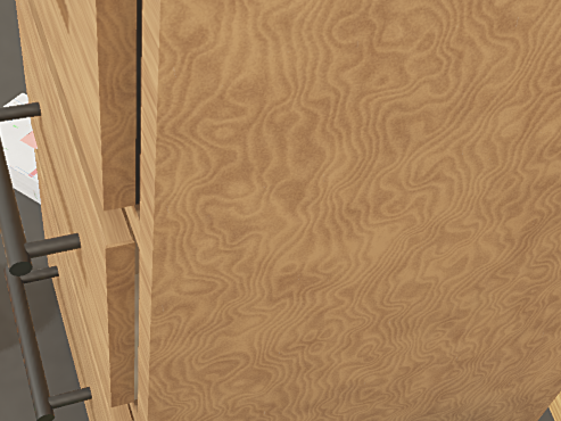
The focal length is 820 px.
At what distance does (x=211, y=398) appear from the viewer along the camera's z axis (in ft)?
1.260

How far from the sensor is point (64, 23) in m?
0.299

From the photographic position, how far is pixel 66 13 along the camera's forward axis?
288mm

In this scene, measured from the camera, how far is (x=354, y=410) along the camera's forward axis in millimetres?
458

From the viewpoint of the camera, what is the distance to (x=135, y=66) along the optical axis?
0.254m

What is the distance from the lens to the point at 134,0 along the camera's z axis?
237 mm

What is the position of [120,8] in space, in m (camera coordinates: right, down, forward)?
(-0.047, -0.059, 0.237)

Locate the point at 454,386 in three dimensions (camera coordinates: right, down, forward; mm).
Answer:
(102, 104, 487)

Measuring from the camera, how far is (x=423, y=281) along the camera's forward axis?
0.376m

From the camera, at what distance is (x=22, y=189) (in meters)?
0.709

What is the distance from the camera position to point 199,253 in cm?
29.6
